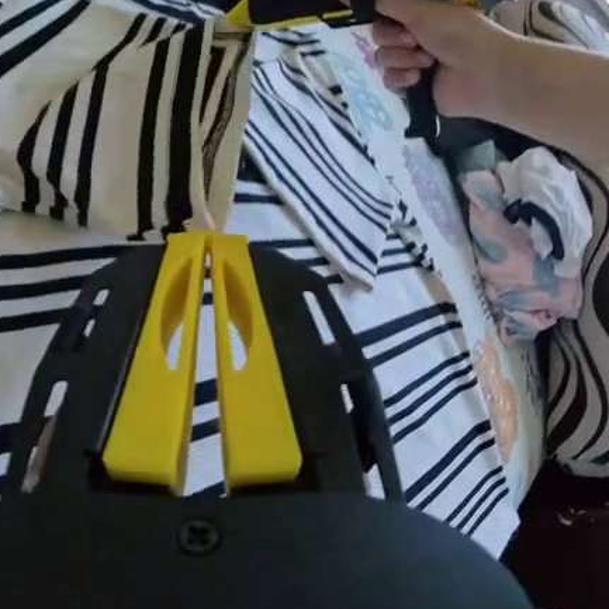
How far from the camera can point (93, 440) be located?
0.207 ft

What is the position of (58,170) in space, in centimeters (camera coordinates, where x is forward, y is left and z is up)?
(17.2, 12.9, 6.8)

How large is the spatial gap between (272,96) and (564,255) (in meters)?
0.524

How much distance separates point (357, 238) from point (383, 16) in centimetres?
20.0

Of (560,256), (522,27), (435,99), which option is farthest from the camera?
(522,27)

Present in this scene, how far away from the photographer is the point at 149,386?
2.94 inches

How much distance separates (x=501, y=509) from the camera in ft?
1.469

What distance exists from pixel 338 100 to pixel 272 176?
185mm

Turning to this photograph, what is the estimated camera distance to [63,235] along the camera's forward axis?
0.191 m

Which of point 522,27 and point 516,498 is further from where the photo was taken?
point 522,27

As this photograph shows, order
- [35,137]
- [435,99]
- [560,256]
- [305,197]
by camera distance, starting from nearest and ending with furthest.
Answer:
[35,137], [435,99], [305,197], [560,256]

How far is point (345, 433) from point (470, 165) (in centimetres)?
70.3

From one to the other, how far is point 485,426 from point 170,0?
585mm

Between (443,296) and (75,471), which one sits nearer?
(75,471)

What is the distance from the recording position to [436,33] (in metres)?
0.198

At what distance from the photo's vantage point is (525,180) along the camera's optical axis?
1.917ft

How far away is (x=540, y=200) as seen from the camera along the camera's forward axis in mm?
561

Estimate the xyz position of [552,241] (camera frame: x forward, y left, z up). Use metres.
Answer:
(0.571, -0.398, 0.080)

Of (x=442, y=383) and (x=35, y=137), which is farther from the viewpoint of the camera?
(x=442, y=383)

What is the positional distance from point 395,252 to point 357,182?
3.36 inches

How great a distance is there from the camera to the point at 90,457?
6.2 cm

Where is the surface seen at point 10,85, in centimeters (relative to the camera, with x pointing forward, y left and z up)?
(16.4, 17.3, 12.7)

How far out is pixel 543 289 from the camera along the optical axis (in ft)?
1.963
